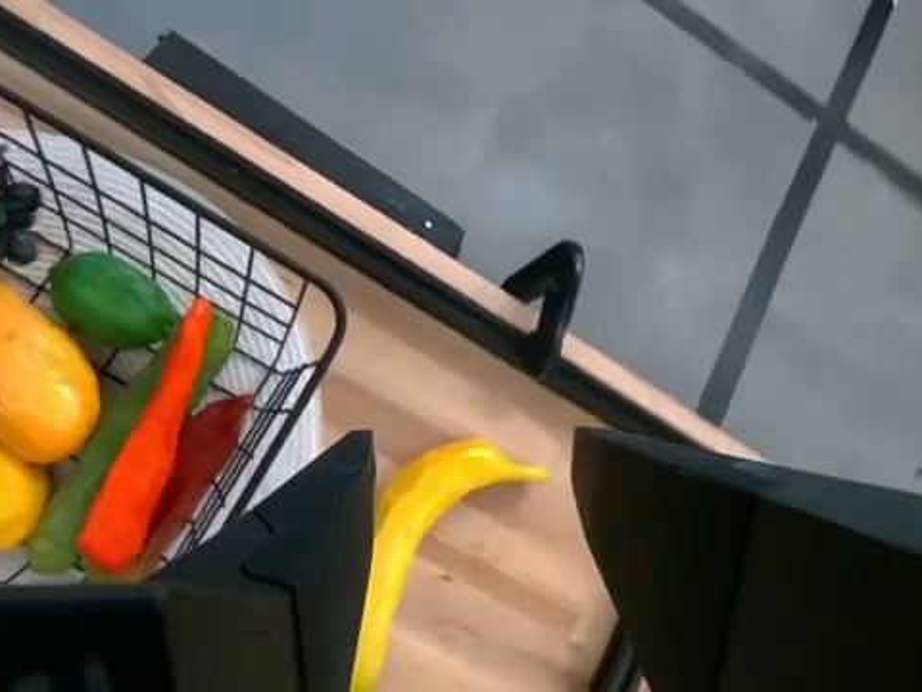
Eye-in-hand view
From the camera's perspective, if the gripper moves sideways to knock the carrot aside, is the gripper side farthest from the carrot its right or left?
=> Right
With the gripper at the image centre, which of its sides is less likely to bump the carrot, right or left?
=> Right
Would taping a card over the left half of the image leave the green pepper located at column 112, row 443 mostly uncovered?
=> No
